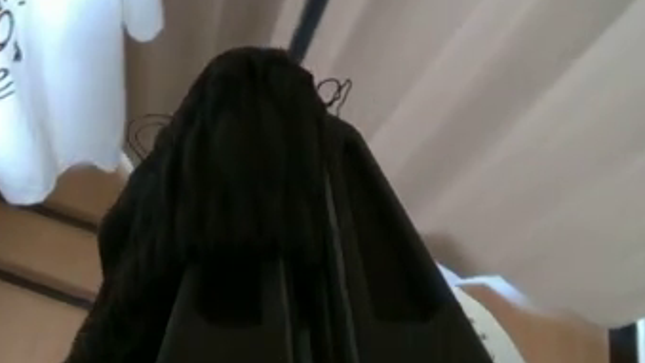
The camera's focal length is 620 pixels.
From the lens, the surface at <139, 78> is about 1039 mm away.
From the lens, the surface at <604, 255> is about 1309 mm away.
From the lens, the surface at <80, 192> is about 1370 mm away.
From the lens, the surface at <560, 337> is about 1585 mm away.
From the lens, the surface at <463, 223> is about 1323 mm away.
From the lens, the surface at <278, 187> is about 97 mm away.
